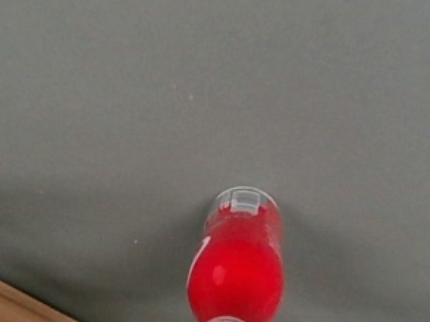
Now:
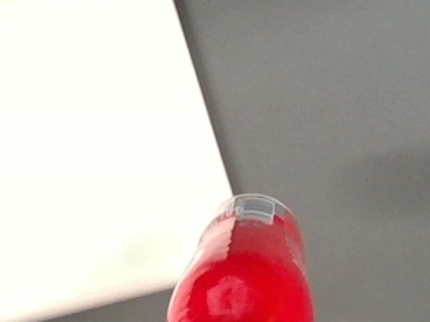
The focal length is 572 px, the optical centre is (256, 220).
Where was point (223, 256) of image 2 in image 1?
moved
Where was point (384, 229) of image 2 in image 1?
out of view
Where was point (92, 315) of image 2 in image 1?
out of view
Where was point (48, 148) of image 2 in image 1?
out of view
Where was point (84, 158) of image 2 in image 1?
out of view
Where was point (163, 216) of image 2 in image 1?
out of view
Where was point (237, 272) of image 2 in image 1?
moved
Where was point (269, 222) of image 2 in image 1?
moved
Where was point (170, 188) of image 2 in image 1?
out of view
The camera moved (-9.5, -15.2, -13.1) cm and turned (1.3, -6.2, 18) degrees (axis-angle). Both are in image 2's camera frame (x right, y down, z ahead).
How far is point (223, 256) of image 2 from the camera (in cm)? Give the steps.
Same point in image 1: it moved, so can't triangulate
Estimated depth ≈ 19.6 cm
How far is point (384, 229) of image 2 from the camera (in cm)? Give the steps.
Same point in image 1: out of view, so can't triangulate
Estimated depth ≈ 48.4 cm
